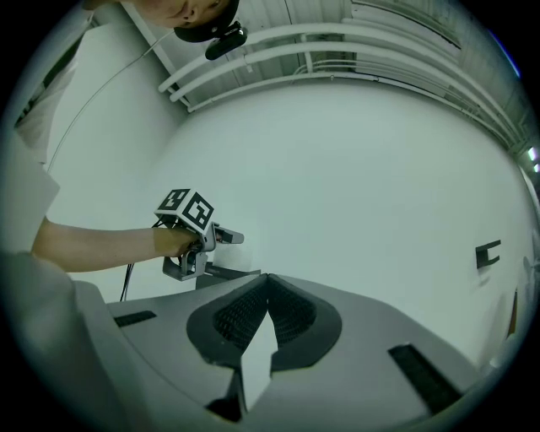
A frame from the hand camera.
The camera is separated from point x=230, y=158 by 23.3 in.
From the viewpoint of this photo, point x=274, y=126 is 24.2 in away.
Point x=370, y=144 appears at a camera distance of 17.2 in.
Of point x=324, y=264 and point x=207, y=192, nearest the camera position is point x=324, y=264.
From point x=370, y=144 to point x=274, y=126 it is 19.3 in.
When point x=232, y=156 and point x=295, y=246 are compared by camera distance, the farther is point x=232, y=156.
